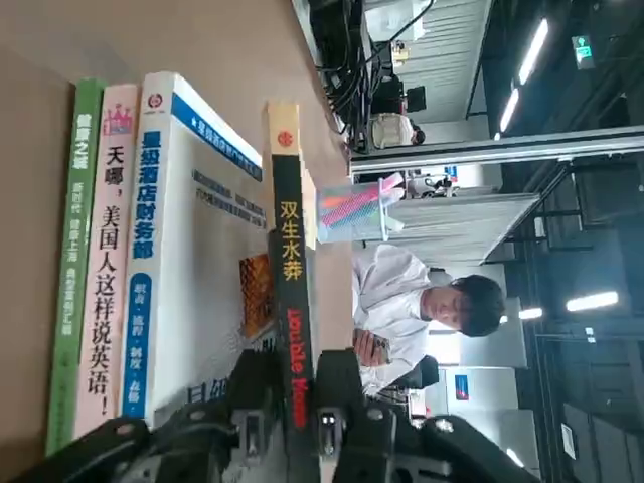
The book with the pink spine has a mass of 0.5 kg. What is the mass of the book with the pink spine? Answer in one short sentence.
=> The book with the pink spine has a mass of 0.5 kg.
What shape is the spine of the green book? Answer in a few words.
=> A long, thin rectangle
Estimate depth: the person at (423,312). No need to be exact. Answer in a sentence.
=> Judging by eye, the person at (423,312) is 139 cm from the camera.
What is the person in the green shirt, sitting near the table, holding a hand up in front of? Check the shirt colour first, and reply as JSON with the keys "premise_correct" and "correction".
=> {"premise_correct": false, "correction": "The person near the table is wearing a white shirt, not a green one."}
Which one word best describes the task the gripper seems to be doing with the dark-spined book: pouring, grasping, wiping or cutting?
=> Grasping
